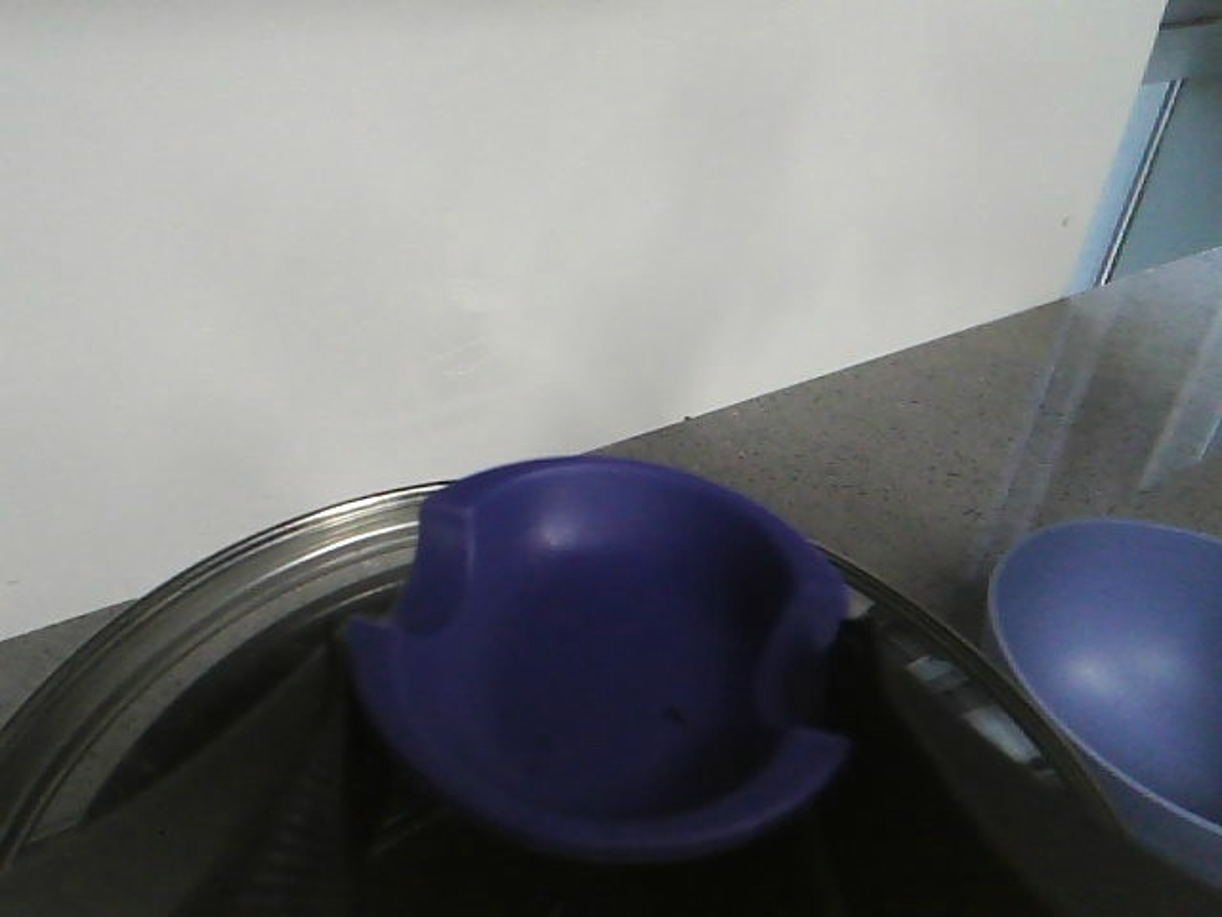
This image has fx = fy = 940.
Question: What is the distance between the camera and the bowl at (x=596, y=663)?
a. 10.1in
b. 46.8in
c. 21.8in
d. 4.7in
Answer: d

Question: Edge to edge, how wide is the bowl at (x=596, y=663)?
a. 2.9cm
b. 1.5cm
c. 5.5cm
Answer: c

